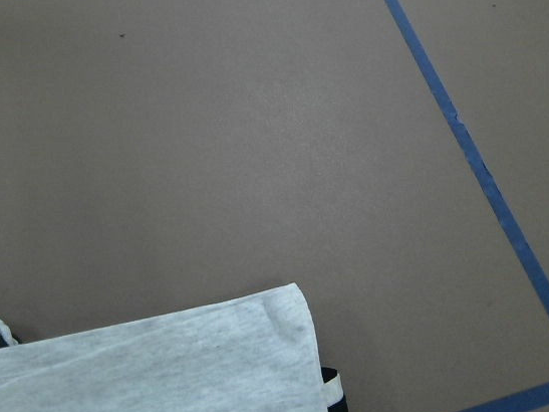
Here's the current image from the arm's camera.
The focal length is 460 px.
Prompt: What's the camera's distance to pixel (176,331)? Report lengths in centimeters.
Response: roughly 26.3 centimeters

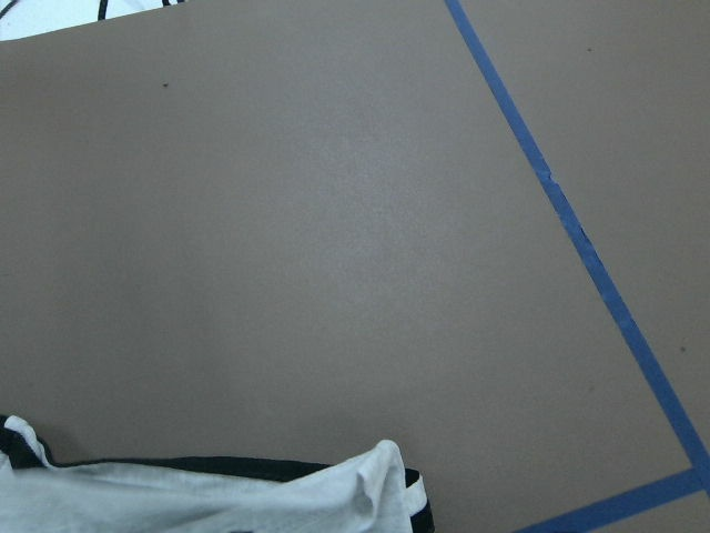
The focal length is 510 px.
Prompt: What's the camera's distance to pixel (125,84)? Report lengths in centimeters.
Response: roughly 35.2 centimeters

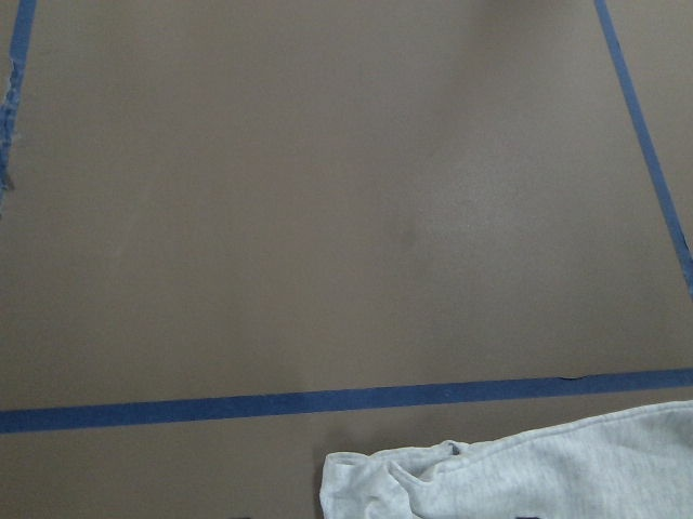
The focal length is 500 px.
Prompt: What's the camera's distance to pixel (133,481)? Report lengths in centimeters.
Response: roughly 22.6 centimeters

